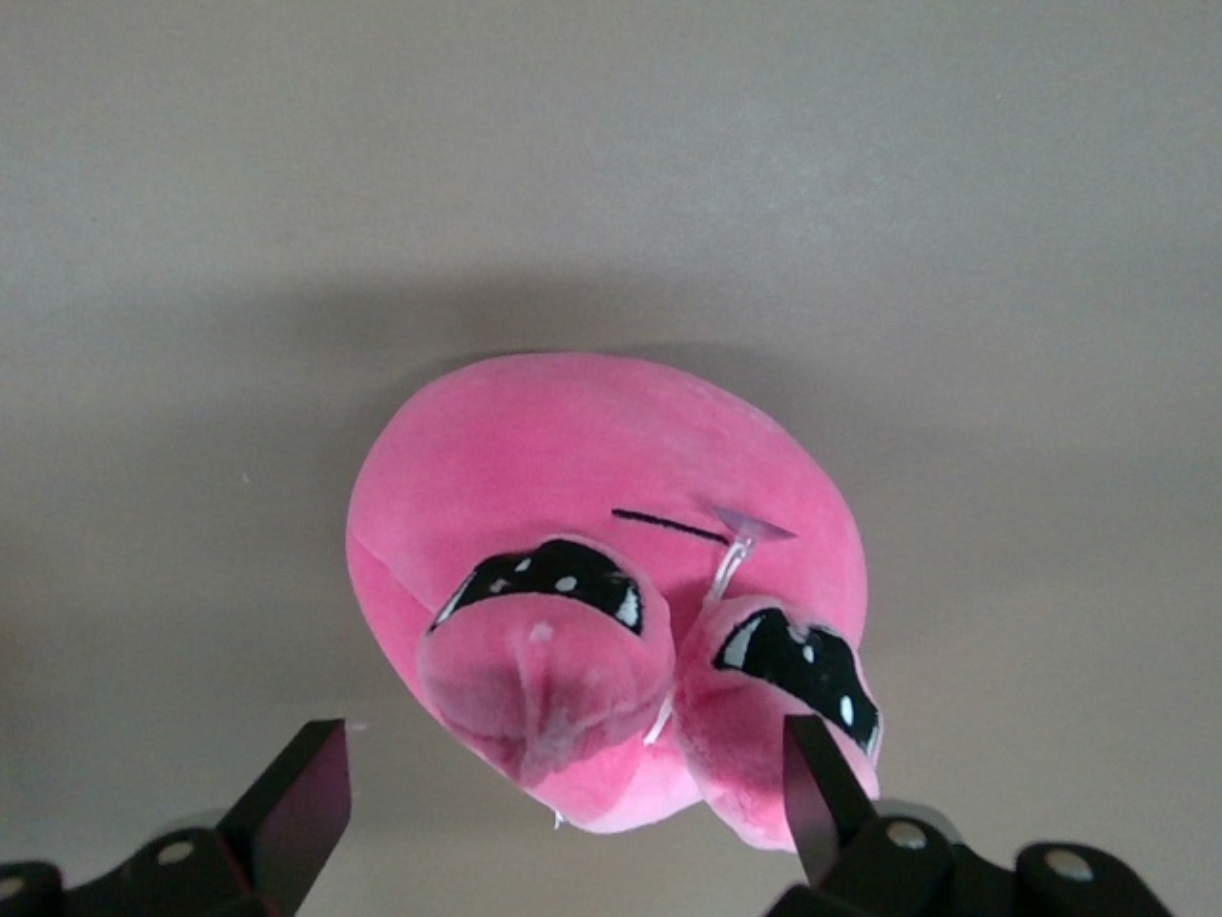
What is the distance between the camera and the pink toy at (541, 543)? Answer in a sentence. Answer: The pink toy at (541, 543) has a depth from the camera of 21.0 centimetres.
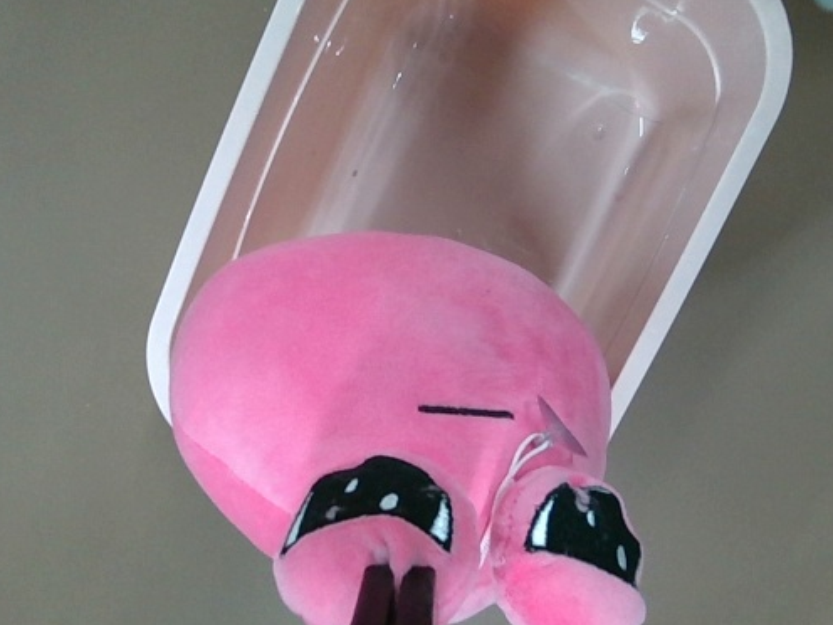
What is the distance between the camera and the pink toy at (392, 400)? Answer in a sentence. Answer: The pink toy at (392, 400) has a depth from the camera of 19.7 centimetres.
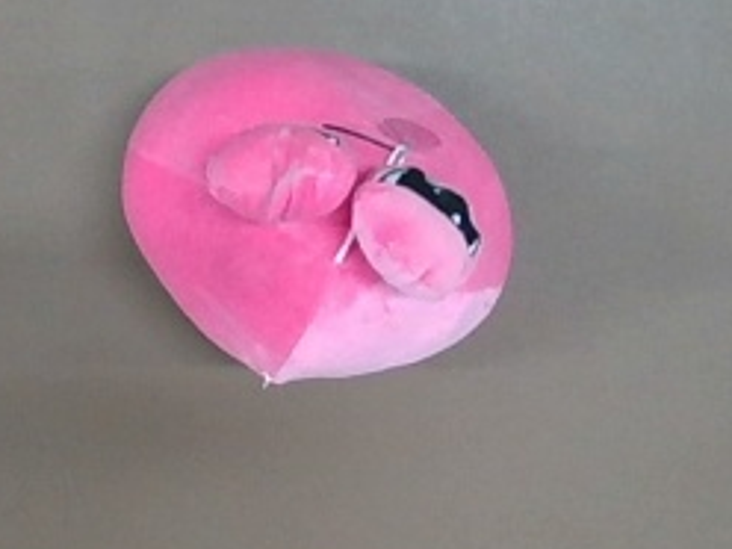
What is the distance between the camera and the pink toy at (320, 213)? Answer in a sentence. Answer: The pink toy at (320, 213) has a depth from the camera of 47.1 centimetres.
